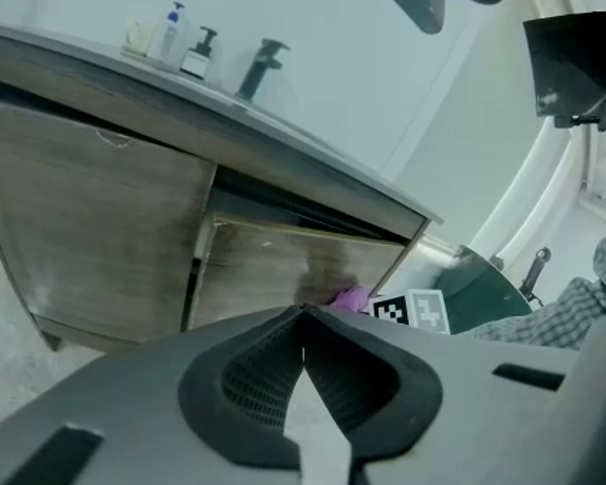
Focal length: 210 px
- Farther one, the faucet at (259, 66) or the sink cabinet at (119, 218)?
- In this photo, of the faucet at (259, 66) and the sink cabinet at (119, 218), the more distant one is the faucet.
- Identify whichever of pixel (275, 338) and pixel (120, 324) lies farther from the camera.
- For pixel (275, 338) versus pixel (120, 324), the deeper object is pixel (120, 324).
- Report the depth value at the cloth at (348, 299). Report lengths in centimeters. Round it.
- The estimated depth of the cloth at (348, 299) from the camera is 41 cm.
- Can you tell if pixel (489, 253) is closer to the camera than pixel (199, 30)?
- no
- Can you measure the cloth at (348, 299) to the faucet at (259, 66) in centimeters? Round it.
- The direct distance between the cloth at (348, 299) and the faucet at (259, 66) works out to 60 cm.
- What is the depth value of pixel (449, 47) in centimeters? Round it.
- The range from the camera to pixel (449, 47) is 56 cm.
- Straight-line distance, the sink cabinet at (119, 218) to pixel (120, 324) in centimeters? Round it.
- The sink cabinet at (119, 218) and pixel (120, 324) are 27 cm apart.
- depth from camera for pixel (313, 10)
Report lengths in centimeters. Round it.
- Pixel (313, 10) is at a depth of 42 cm.
